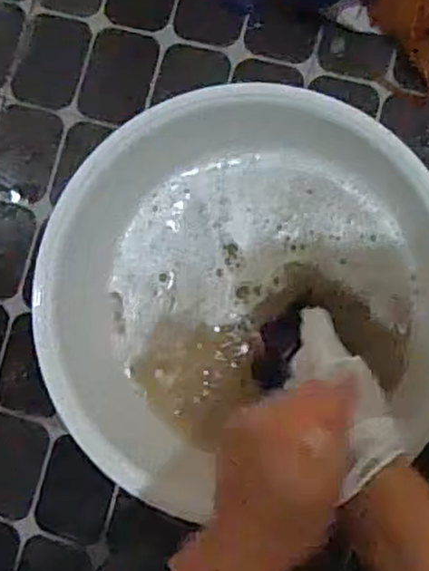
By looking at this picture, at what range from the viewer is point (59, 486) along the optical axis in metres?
0.695

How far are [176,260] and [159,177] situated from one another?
77 mm

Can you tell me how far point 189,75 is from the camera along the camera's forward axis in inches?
26.68

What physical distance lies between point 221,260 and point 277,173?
0.094 metres

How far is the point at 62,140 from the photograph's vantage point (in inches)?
27.32

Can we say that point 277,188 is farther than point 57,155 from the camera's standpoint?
No

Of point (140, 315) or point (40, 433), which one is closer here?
point (140, 315)

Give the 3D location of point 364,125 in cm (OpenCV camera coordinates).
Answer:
(11.4, -12.2, 52.0)

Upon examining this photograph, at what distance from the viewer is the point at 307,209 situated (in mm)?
615

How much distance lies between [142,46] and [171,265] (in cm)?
22.6

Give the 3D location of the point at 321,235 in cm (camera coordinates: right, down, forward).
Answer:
(9.4, -4.4, 60.8)

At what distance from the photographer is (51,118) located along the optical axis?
0.698m

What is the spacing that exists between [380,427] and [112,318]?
297mm

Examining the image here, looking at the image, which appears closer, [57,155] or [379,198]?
[379,198]

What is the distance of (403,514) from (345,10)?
463 millimetres

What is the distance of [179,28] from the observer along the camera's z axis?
2.229 feet

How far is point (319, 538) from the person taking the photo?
361mm

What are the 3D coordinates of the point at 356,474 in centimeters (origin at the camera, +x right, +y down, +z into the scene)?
(7.7, 10.2, 38.5)

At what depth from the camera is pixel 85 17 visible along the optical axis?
27.41 inches

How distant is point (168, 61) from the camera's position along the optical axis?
2.238ft

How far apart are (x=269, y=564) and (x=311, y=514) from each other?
0.031 metres
